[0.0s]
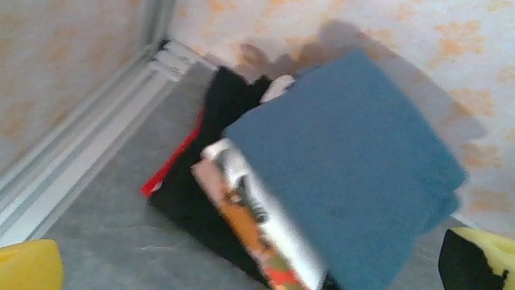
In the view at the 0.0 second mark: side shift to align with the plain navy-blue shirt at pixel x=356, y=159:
10.7 centimetres to the right
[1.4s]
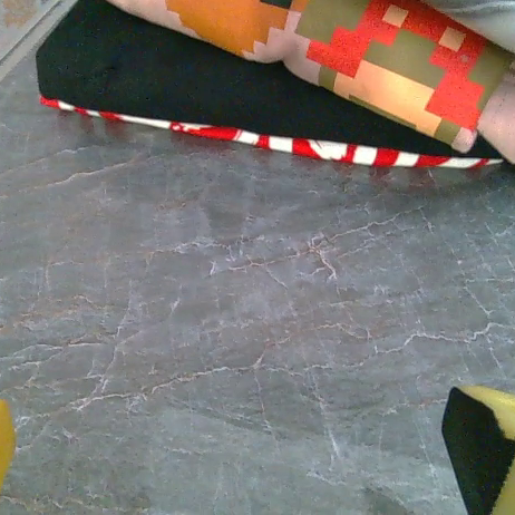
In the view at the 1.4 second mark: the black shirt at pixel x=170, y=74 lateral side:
left
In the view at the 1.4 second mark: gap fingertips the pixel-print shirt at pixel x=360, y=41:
13.4 centimetres
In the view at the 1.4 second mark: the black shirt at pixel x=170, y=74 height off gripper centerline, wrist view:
5.6 centimetres up
